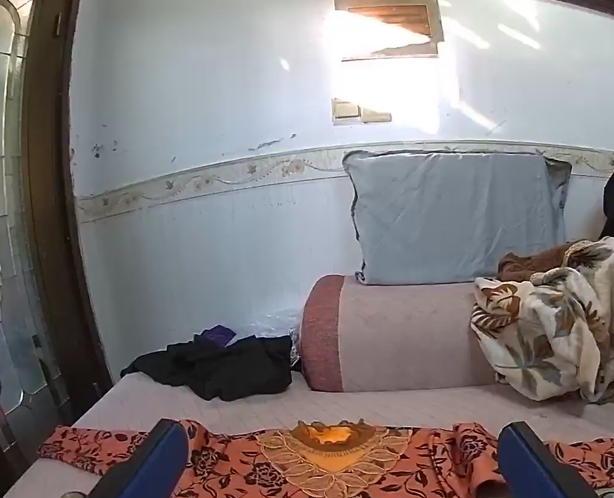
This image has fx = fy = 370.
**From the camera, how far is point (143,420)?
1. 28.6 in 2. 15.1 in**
1

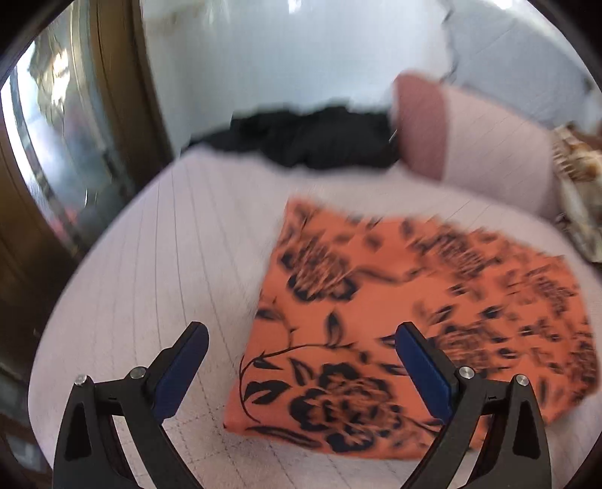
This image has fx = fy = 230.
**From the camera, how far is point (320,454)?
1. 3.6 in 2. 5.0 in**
2

